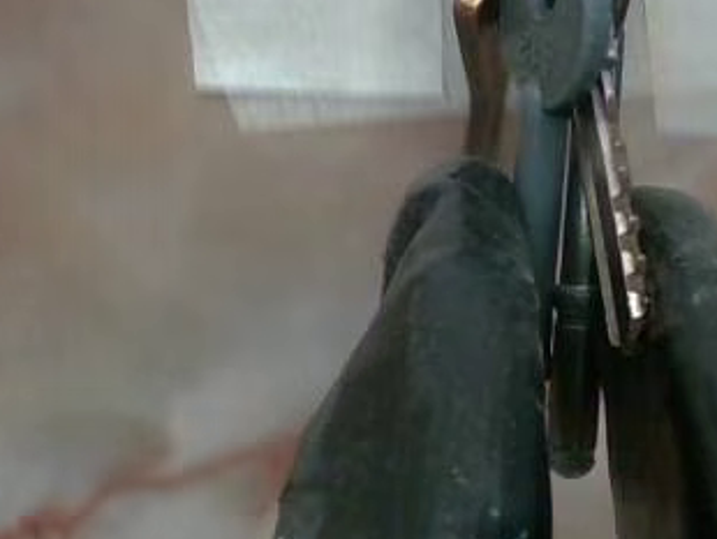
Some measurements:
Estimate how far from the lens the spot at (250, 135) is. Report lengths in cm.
12.4 centimetres.
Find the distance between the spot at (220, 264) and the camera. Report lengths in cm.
13.4 centimetres.
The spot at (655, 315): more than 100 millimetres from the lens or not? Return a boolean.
False
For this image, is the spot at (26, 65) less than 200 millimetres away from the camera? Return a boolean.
True
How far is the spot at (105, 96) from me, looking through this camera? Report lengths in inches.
4.8 inches.
